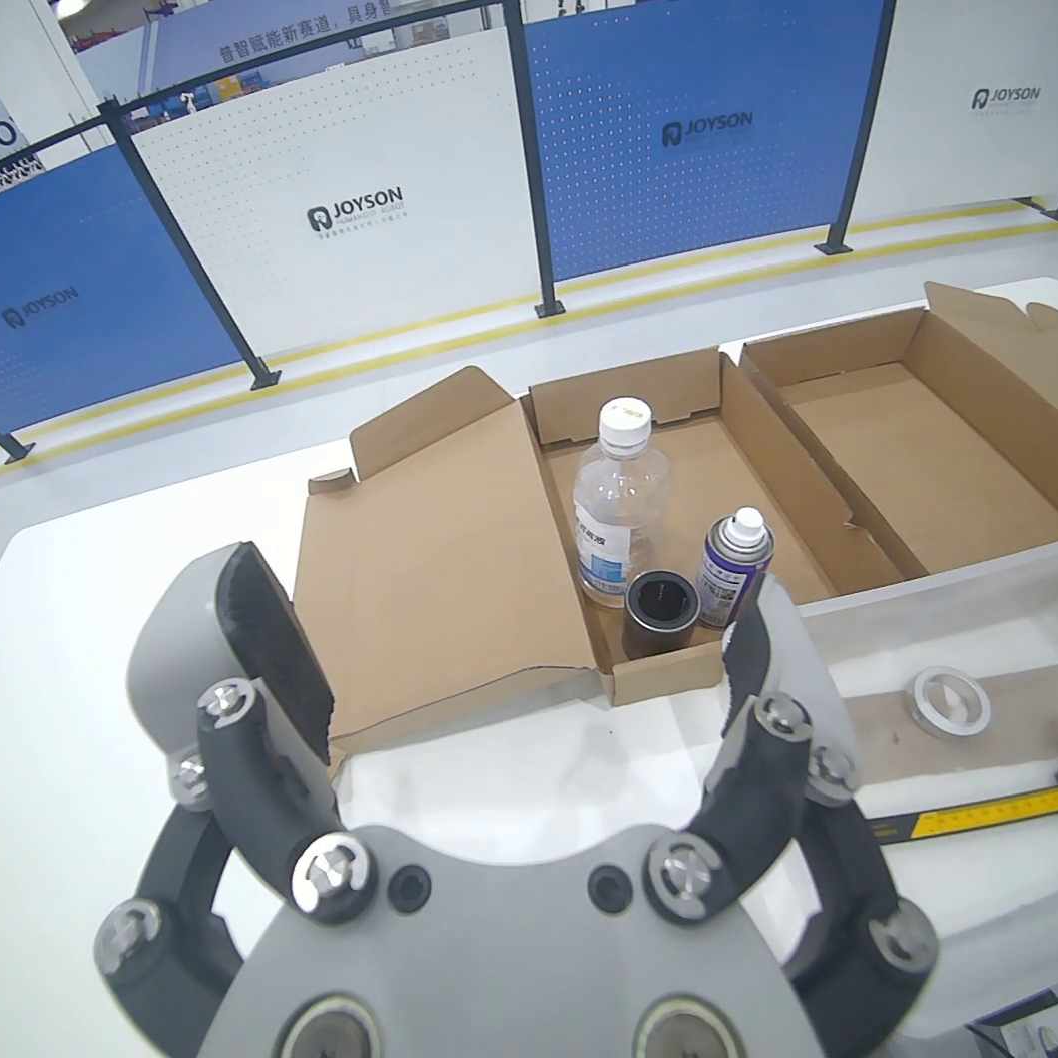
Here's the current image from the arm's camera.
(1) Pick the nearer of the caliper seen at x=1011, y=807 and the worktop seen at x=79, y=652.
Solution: the caliper
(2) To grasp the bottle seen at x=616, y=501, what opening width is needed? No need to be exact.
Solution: 6cm
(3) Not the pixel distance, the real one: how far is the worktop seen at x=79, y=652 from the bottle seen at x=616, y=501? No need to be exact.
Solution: 56cm
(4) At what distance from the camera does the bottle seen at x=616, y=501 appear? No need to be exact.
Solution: 31cm
